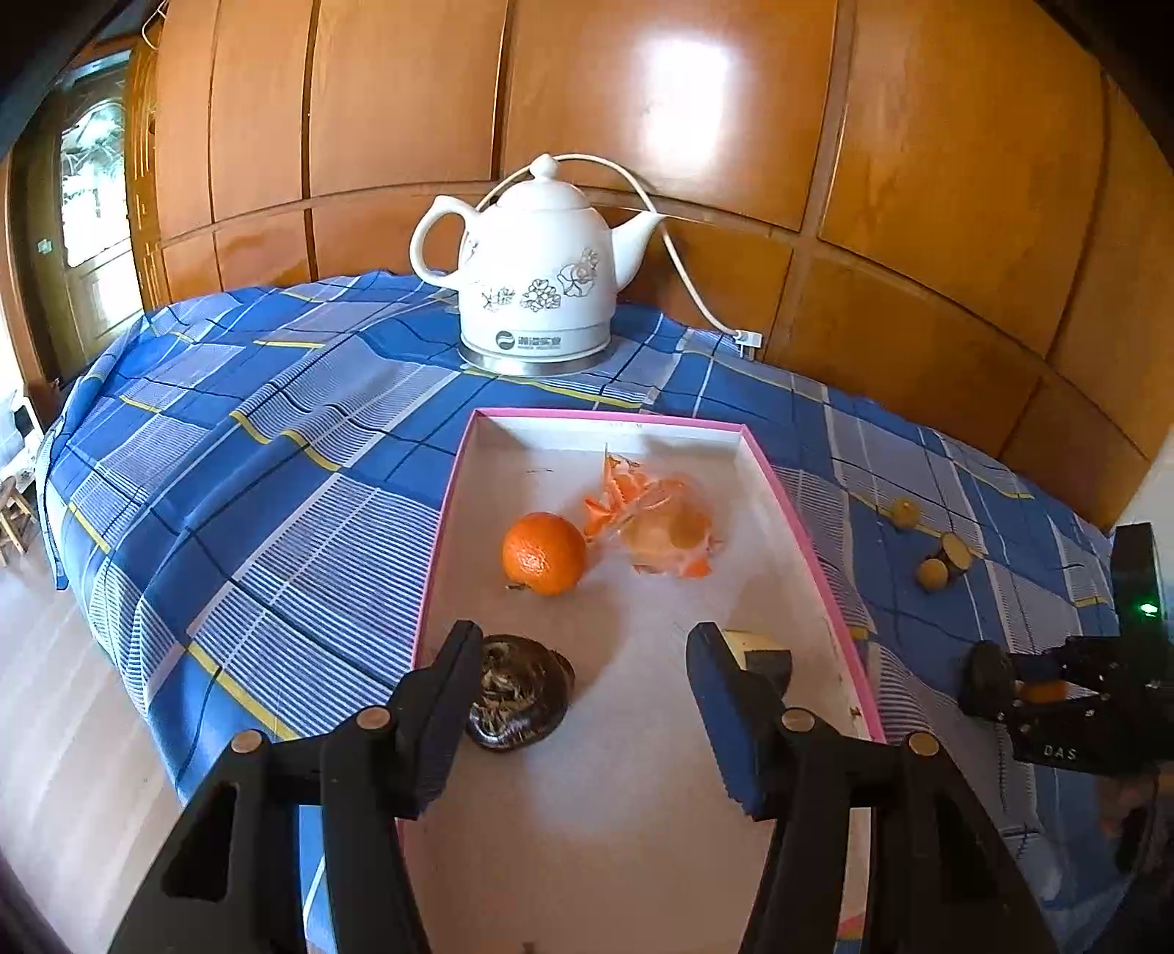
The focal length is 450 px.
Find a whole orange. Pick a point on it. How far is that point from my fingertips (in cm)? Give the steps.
Where the fingertips would meet: pixel (582, 629), depth ≈ 13.1 cm
Whole orange: pixel (544, 548), depth ≈ 19.4 cm
Ahead = object depth − fingertip depth = 19.4 − 13.1 = 6.3 cm
Right of the fingertips ≈ -1.7 cm
Down from the fingertips ≈ -1.9 cm
Straight-line distance = √(ahead² + right² + down²) = √(6.3² + (-1.7)² + (-1.9)²) = 6.8 cm
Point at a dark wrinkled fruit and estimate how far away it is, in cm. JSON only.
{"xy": [527, 680], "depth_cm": 15.8}
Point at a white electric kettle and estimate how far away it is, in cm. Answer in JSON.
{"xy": [540, 273], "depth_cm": 32.5}
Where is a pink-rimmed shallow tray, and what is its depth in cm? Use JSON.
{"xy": [605, 836], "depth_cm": 13.7}
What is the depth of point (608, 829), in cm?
13.9
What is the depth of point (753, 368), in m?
0.459
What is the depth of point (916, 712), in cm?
16.5
